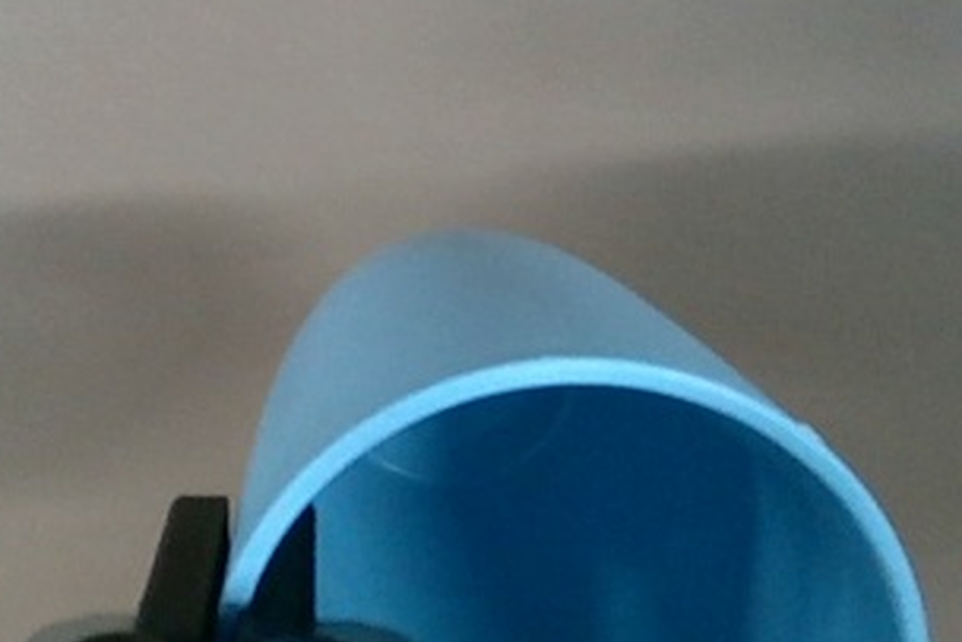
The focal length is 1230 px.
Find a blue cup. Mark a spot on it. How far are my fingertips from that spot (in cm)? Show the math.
Where the fingertips would meet: at (239, 619), depth ≈ 16.4 cm
Blue cup: at (542, 482), depth ≈ 23.2 cm
Ahead = object depth - fingertip depth = 23.2 - 16.4 = 6.8 cm
Right of the fingertips ≈ 5.3 cm
Down from the fingertips ≈ 0.0 cm
Total distance = sqrt(ahead^2 + right^2 + down^2) = sqrt(6.8^2 + 5.3^2 + 0.0^2) = 8.6 cm
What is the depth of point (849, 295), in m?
0.354
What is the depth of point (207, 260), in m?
0.344
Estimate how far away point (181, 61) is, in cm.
33.2
